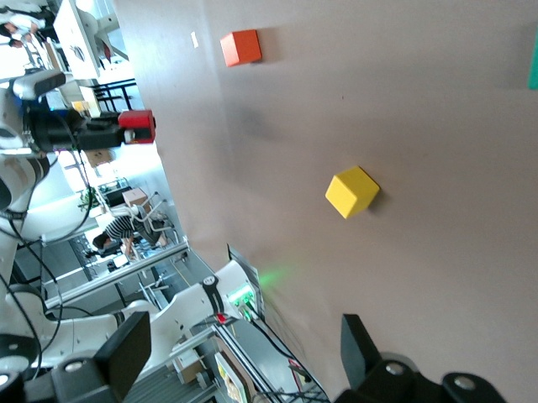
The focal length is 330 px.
Please report the up or down distance, in the wrist camera image, between the gripper's pointing line and the block at 351,191.
1. down by 0.044 m
2. up by 0.044 m
Answer: 2
Exercise: find the lateral displacement from the fingertips to the block at 351,191.
1. right by 0.122 m
2. left by 0.122 m
Answer: 1
I want to know how far the block at 351,191 is from the camera.
1. 0.438 m
2. 2.078 m
3. 0.954 m
4. 4.527 m
Answer: 1
